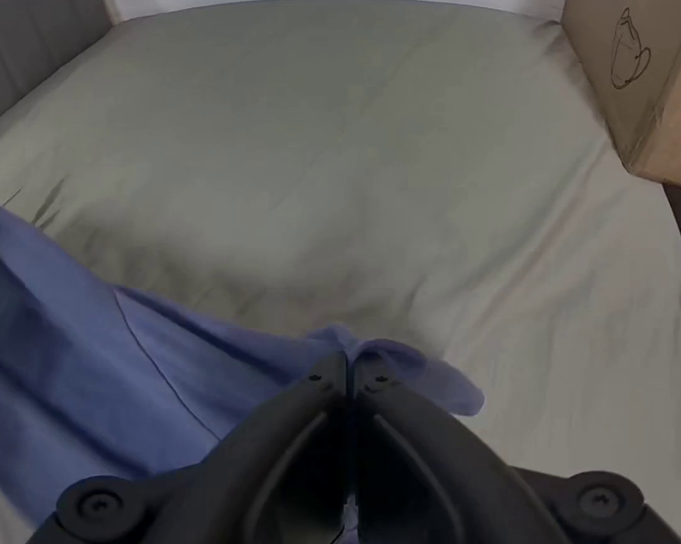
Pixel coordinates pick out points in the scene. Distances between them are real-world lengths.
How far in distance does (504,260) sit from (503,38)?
1.848 feet

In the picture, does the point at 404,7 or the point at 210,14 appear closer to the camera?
the point at 404,7

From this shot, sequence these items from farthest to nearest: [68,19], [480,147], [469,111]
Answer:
[68,19] → [469,111] → [480,147]

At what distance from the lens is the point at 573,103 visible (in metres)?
0.452

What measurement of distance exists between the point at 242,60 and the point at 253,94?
0.499 feet

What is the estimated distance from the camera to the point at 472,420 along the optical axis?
25.5 centimetres

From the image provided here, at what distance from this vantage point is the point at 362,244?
348 mm

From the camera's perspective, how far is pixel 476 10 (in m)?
0.673

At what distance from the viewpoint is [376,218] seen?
363mm

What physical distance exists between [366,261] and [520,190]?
199 mm

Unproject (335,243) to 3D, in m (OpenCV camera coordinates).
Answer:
(-0.005, -0.028, 0.352)

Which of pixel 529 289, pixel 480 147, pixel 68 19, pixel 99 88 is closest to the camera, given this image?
pixel 529 289

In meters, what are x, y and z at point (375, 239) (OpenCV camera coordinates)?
(0.034, -0.032, 0.351)

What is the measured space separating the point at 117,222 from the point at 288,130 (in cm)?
25.7

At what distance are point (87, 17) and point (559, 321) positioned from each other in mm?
1527

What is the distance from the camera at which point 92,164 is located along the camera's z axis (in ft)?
1.516

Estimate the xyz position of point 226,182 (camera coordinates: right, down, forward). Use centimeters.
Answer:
(-14.0, -10.5, 41.0)

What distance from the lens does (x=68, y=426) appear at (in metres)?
0.252

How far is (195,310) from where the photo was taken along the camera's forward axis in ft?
1.067

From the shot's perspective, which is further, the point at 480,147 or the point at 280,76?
the point at 280,76

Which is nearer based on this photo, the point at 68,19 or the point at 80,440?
the point at 80,440

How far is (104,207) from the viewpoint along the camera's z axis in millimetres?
408

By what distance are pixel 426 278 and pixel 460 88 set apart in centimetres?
34.5
